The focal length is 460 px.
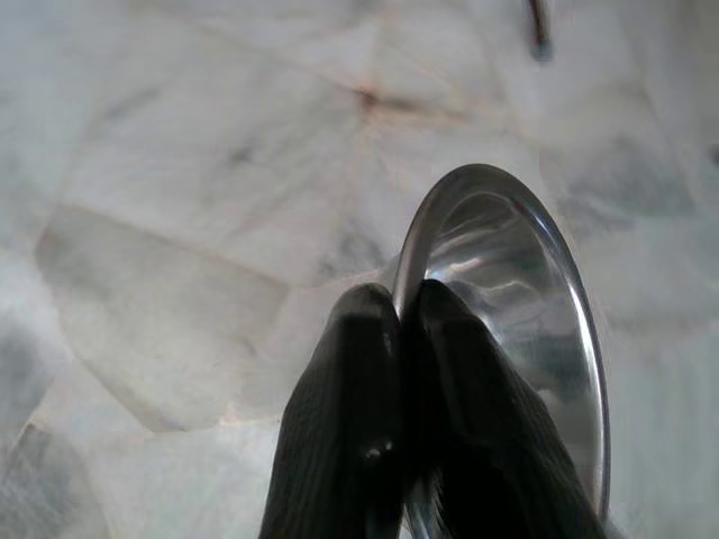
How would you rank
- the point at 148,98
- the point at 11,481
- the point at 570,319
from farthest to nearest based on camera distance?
1. the point at 148,98
2. the point at 11,481
3. the point at 570,319

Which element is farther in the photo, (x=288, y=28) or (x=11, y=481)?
(x=288, y=28)

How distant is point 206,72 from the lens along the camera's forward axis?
2.545ft

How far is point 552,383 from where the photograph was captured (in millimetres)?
177

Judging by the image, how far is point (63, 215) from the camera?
2.168 ft

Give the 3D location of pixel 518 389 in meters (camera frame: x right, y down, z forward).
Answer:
(0.022, 0.017, 0.065)

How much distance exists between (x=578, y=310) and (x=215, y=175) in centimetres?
64.2

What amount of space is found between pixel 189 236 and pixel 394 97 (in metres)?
0.405

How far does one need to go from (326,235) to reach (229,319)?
0.189 m

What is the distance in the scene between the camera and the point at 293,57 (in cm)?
77.6

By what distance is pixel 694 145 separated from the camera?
0.817 meters

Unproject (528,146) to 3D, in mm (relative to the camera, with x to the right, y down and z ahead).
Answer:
(281, -212, 778)

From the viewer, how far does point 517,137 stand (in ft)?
2.550

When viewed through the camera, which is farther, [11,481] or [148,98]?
[148,98]

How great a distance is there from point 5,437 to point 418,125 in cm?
75.4

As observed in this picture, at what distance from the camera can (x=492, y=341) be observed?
0.073 m

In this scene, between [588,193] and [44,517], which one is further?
[588,193]

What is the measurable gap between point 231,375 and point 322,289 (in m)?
0.180

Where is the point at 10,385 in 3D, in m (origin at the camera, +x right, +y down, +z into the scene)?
(-0.479, 0.157, 0.611)

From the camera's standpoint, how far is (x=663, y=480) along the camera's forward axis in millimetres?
777

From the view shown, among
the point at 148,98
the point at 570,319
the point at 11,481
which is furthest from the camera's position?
the point at 148,98

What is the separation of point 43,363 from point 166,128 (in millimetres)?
401

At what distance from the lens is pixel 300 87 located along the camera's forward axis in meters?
0.767
